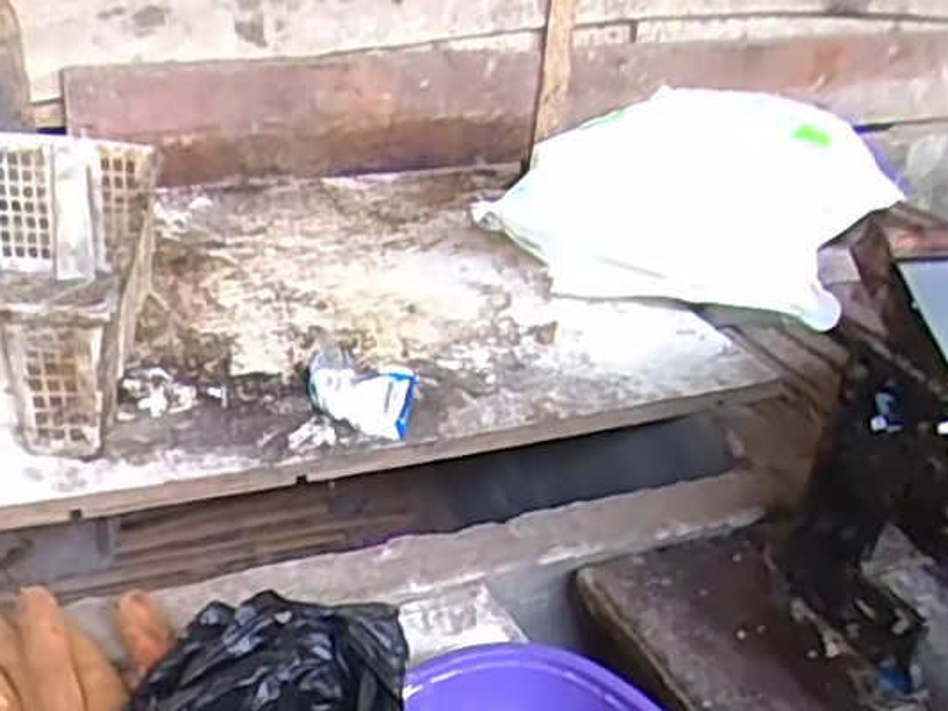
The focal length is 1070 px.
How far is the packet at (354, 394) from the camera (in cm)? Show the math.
Opposite edges: (305, 372), (412, 403)
Real size ≈ 11.4 cm
Apparent size = √((412 - 305)² + (403 - 372)²) = 111 px
Depth = focal length · real size / apparent size = 1070 · 11.4 / 111 = 109.9 cm
